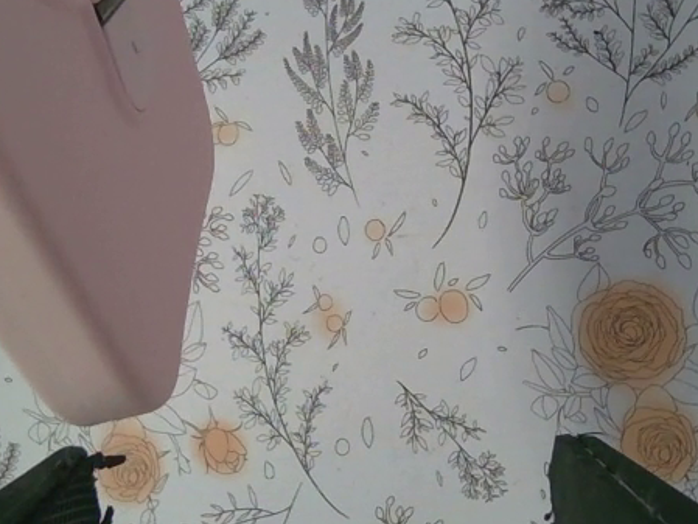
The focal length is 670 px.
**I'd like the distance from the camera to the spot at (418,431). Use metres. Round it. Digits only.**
0.26

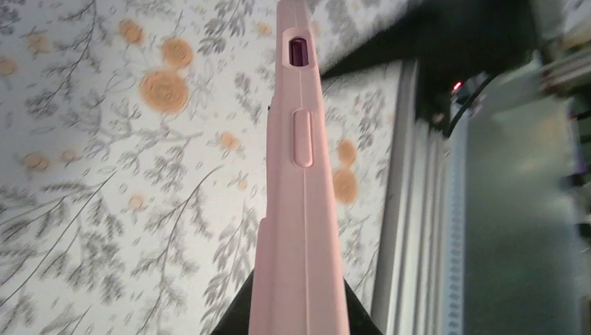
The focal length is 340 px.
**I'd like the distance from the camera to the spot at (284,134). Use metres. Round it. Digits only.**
0.08

